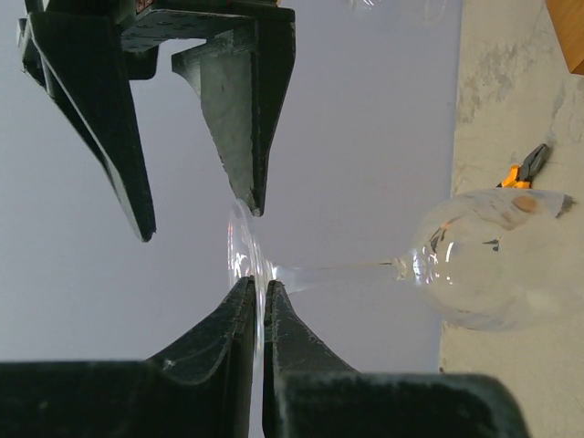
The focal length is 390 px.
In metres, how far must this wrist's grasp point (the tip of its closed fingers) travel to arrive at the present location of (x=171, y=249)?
0.554

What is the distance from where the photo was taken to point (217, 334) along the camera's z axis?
89 millimetres

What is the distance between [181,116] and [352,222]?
0.351 m

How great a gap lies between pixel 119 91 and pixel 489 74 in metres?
0.632

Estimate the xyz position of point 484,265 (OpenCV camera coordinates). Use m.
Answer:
(0.082, 0.020, 0.169)

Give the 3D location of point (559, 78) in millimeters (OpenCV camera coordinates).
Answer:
(310, -163, 457)

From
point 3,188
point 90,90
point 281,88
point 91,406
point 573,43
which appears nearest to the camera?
point 91,406

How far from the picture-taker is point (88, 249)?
652mm

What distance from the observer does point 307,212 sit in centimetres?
70.4

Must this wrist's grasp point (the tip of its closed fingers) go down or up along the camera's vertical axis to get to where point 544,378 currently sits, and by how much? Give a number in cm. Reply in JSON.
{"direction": "down", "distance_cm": 15.1}

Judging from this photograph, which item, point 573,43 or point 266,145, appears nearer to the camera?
point 266,145

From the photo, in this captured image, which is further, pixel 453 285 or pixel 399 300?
pixel 399 300

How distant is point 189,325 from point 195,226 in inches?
6.74

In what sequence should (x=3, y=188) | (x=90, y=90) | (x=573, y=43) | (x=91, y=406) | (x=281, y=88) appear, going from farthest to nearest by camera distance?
1. (x=3, y=188)
2. (x=573, y=43)
3. (x=281, y=88)
4. (x=90, y=90)
5. (x=91, y=406)

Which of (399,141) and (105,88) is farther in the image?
(399,141)

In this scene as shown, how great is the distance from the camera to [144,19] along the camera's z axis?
143mm

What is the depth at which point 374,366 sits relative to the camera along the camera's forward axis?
27.56 inches

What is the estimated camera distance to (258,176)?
16.5 centimetres

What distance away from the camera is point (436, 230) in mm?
182

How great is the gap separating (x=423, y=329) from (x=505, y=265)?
0.584 metres

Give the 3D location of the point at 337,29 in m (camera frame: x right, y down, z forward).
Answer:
(0.082, -0.347, 0.719)

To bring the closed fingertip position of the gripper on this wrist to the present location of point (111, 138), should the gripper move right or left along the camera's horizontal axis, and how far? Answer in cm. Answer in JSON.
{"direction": "left", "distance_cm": 5.0}

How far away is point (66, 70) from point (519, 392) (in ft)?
1.829

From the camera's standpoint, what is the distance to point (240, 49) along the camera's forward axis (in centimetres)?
15.8

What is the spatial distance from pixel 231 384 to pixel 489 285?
0.454ft

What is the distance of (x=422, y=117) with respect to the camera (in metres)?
0.722

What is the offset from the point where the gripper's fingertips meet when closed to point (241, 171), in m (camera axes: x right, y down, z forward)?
(-0.011, -0.046, 0.023)
